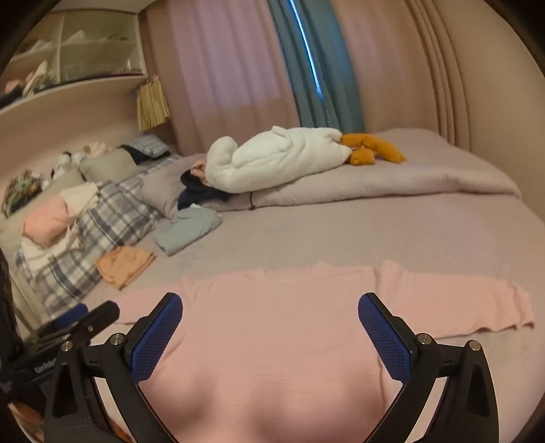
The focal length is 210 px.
Q1. Give the depth of pixel (194,127) relative to the camera.
A1. 125.0 cm or so.

Q2. I need to know: is pixel (393,221) nearer the camera than pixel (220,361) is?
A2. no

Q3. depth from camera for pixel (304,319)
A3. 27.0 cm or so.

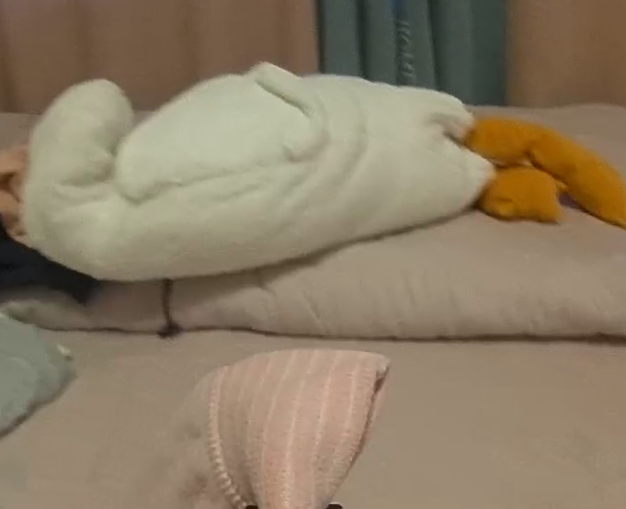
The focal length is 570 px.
Q4. Give the depth of pixel (517,349) relative to the camera.
A4. 50.1 cm or so.

Q5. I need to know: is pixel (435,440) nearer the camera than pixel (496,143) is?
A5. yes

Q6. depth from camera for pixel (437,291)
A6. 51.0 cm or so.

